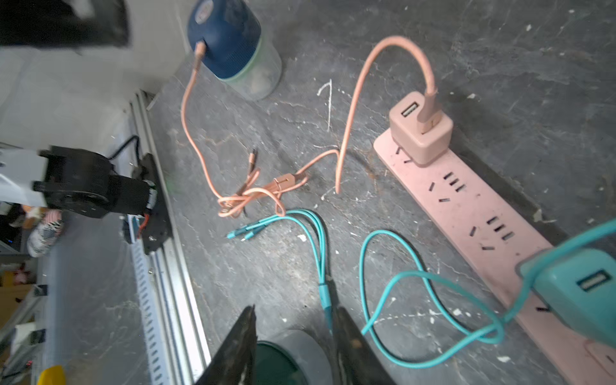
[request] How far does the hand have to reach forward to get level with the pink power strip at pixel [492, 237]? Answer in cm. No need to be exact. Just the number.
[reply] 7
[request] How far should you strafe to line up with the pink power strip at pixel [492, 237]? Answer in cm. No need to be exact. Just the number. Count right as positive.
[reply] +14
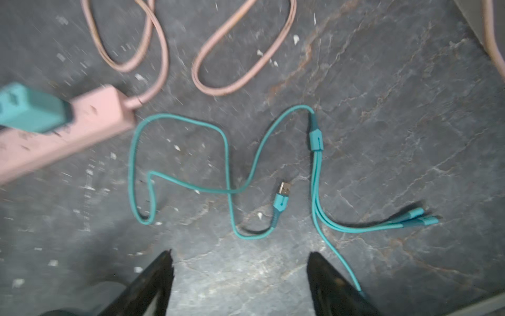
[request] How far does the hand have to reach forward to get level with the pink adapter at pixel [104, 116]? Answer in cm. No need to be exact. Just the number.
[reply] 13
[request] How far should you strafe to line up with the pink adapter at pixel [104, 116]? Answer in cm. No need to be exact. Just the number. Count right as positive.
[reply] -16
